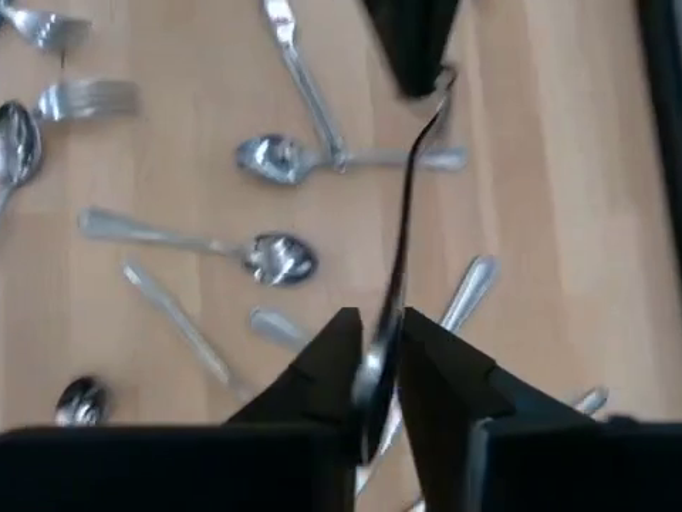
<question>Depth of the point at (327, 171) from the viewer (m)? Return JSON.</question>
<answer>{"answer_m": 0.364}</answer>
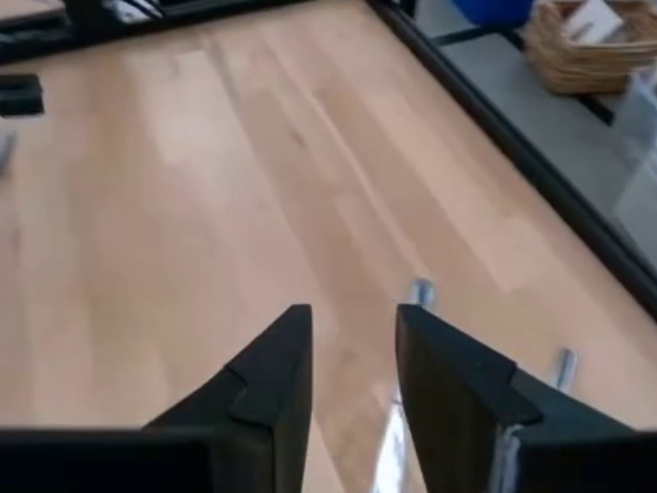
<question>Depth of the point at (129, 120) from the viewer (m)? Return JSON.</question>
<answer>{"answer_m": 0.543}</answer>
